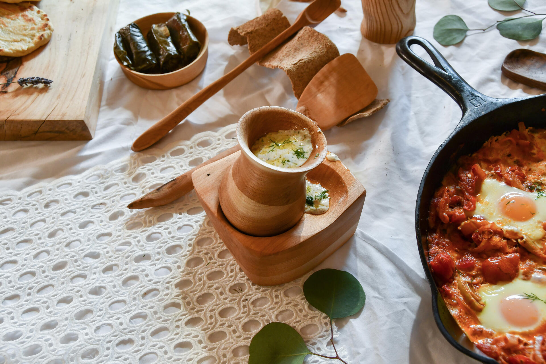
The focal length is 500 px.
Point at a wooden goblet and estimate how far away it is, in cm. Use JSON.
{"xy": [265, 182], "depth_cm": 40.2}
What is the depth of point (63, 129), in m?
0.590
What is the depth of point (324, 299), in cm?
47.2
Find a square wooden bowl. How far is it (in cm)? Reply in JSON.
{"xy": [293, 241], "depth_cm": 43.6}
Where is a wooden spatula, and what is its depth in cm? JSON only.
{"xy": [313, 103], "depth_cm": 59.3}
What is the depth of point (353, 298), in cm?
47.9
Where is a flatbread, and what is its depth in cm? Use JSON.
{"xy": [289, 52], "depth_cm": 62.7}
